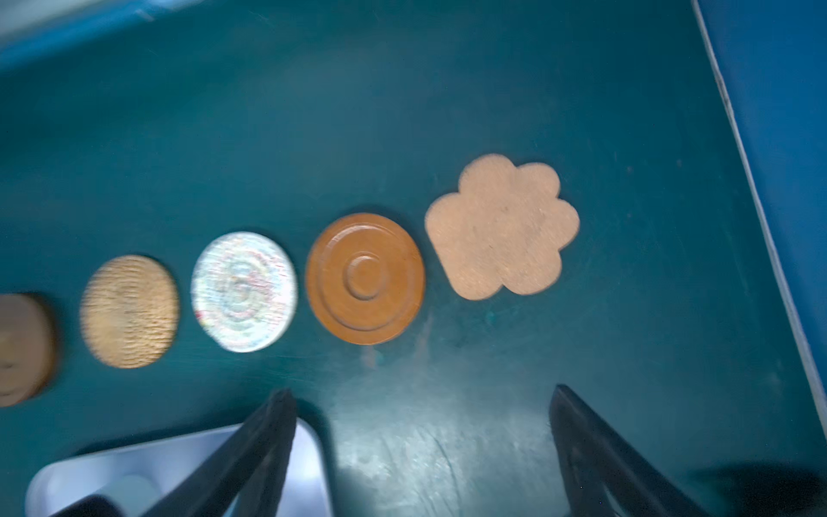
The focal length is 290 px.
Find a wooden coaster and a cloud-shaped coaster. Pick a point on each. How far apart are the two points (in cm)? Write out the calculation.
Wooden coaster: at (366, 270), depth: about 26.6 cm
Cloud-shaped coaster: at (501, 227), depth: about 25.3 cm
Gap in the image plane: about 12.5 cm
Depth gap = 26.6 - 25.3 = 1.3 cm
Distance = sqrt(gap in the image plane^2 + depth gap^2) = sqrt(12.5^2 + 1.3^2) = 12.6 cm
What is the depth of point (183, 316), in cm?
29.6
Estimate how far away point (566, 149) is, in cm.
25.6
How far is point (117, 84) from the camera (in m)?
0.33
